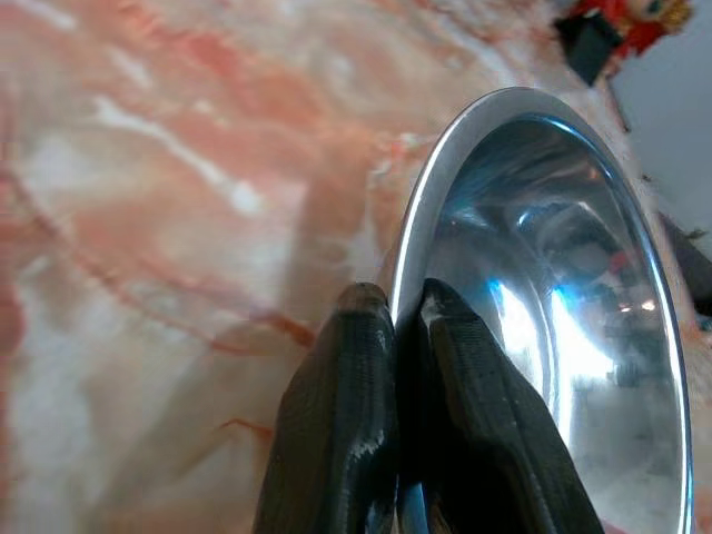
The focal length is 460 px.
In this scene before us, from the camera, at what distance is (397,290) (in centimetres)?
8.4

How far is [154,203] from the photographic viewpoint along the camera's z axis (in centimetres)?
17.0

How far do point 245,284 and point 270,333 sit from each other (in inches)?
0.86

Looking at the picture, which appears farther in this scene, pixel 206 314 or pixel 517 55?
pixel 517 55

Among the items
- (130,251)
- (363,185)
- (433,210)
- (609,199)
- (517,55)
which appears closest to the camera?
(433,210)

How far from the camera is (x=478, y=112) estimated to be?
0.112 meters

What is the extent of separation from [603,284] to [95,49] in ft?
0.789

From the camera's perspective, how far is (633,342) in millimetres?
196

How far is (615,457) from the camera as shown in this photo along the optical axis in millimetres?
186

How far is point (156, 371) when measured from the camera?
0.465 ft

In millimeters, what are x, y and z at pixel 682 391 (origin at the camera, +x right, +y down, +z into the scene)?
(135, 52, 187)

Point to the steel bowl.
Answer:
[556,323]

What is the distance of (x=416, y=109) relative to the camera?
325 mm

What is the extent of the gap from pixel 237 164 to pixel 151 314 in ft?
0.272

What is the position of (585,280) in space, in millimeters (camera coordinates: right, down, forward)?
(98, 6, 196)

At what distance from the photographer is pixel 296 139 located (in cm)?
23.4

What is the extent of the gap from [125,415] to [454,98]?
0.337 m

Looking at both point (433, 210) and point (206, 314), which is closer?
point (433, 210)
